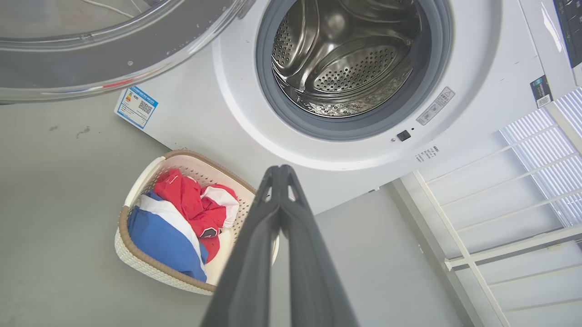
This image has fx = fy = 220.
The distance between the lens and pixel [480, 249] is 176.9 cm.
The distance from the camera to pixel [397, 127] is 48.6 cm.
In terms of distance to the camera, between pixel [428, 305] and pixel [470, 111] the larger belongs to pixel [428, 305].
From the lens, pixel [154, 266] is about 33.8 cm away.
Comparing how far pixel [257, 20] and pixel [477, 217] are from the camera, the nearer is pixel [257, 20].
